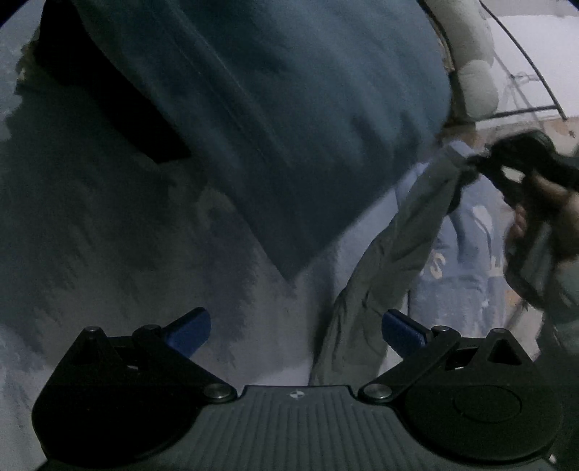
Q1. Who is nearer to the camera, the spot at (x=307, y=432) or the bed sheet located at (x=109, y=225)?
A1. spot at (x=307, y=432)

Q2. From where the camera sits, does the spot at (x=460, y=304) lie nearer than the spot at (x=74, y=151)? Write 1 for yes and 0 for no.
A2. 0

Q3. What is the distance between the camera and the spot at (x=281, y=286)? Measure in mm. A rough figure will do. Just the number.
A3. 213

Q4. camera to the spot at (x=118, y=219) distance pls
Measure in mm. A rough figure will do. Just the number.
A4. 113

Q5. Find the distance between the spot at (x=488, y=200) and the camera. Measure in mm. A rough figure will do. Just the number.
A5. 610

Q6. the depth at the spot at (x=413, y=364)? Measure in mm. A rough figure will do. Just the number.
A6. 69

